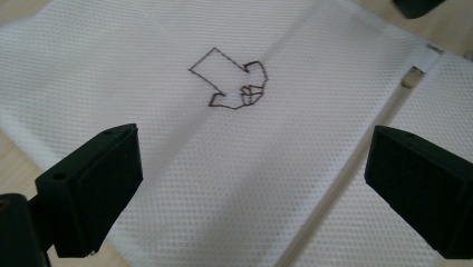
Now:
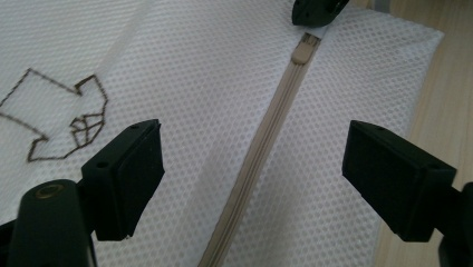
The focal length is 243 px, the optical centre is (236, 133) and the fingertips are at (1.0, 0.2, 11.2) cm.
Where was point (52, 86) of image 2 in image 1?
[229, 61]
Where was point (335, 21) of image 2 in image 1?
[437, 62]
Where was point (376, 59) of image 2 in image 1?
[467, 97]
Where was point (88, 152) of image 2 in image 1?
[251, 110]
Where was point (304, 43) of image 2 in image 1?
[412, 73]
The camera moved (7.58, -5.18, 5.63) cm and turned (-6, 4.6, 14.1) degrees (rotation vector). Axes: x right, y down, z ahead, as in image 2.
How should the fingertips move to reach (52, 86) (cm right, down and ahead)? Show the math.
In image 1: (229, 61)
Lens distortion: small
With the camera's turn undone = (229, 61) rotated by (6, -4.6, -14.1) degrees = (188, 38)
Shift in x = 188 - 52 = 136 px
Pixels from centre = 188 - 236 = -48 px
Depth = (focal length * move right - pixels from centre * move ahead) / shift = (243 * 7.58 - (-48) * 5.63) / 136 = (1841.94 - (-270.24)) / 136 = 2112.18 / 136 = 15.5 cm
Right of the camera: about -11.9 cm
Down from the camera: about -3.1 cm
Offset = (right, down, depth) - fingertips = (-11.9, -3.1, 15.5) - (1.0, 0.2, 11.2) = (-12.9, -3.3, 4.3) cm
Between the fingers? no
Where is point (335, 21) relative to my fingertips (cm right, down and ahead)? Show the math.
In image 1: (437, 62)
Lens distortion: small
With the camera's turn undone = (437, 62) rotated by (6, -4.6, -14.1) degrees = (389, -6)
Shift in x = 389 - 335 = 54 px
Pixels from centre = 389 - 236 = 153 px
Depth = (focal length * move right - pixels from centre * move ahead) / shift = (243 * 7.58 - 153 * 5.63) / 54 = (1841.94 - 861.39) / 54 = 980.55 / 54 = 18.2 cm
Right of the camera: about 7.4 cm
Down from the camera: about -8.5 cm
Offset = (right, down, depth) - fingertips = (7.4, -8.5, 18.2) - (1.0, 0.2, 11.2) = (6.4, -8.7, 7.0) cm
Between the fingers? no
